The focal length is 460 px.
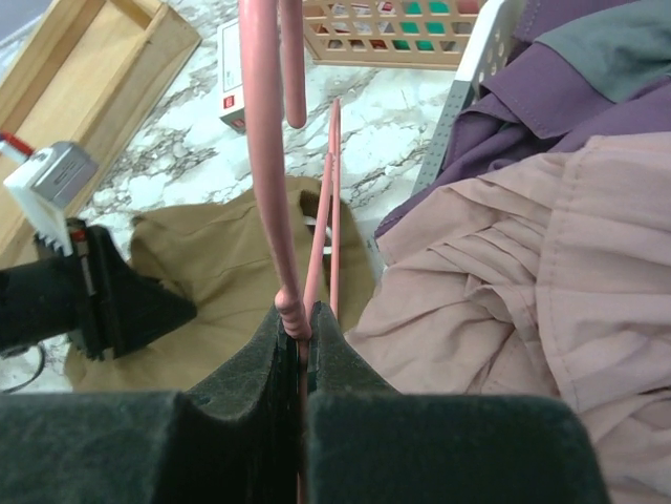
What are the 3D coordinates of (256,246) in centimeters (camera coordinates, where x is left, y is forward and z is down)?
(6.6, 37.5, -0.5)

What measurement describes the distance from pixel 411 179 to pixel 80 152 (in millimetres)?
244

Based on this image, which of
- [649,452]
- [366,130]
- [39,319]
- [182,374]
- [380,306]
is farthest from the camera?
[366,130]

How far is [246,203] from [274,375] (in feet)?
1.095

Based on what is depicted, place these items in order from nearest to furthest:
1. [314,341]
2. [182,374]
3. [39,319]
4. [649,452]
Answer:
[314,341], [649,452], [39,319], [182,374]

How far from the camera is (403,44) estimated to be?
1.236ft

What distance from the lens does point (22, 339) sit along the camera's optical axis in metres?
0.297

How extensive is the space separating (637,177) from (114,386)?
39.3 centimetres

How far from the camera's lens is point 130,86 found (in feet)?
1.622

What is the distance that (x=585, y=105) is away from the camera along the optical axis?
0.239 metres

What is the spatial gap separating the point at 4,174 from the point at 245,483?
734 millimetres

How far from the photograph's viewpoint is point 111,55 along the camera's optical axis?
1.917 feet

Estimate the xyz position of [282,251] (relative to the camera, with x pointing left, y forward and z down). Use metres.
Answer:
(0.010, 0.087, 0.000)

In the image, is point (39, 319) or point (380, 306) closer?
point (380, 306)

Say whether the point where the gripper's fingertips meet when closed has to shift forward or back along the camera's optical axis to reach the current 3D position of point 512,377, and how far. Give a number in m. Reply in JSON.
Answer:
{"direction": "forward", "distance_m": 0.063}

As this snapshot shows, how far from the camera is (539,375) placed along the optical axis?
0.658ft

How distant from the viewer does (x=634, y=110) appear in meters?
0.174

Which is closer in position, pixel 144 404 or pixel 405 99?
pixel 144 404

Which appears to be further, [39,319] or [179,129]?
[179,129]

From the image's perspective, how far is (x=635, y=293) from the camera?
0.159m

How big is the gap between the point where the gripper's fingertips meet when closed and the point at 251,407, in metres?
0.082

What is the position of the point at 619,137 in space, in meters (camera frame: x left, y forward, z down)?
(-0.102, 0.165, -0.041)

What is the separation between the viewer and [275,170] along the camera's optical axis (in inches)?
2.92

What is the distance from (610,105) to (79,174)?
324mm

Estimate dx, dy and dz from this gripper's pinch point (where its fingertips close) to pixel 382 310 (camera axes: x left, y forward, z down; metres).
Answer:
(-0.035, 0.100, 0.012)

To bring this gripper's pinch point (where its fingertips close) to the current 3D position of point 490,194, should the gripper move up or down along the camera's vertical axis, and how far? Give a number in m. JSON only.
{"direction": "up", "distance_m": 0.048}

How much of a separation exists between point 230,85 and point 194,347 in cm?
24.7
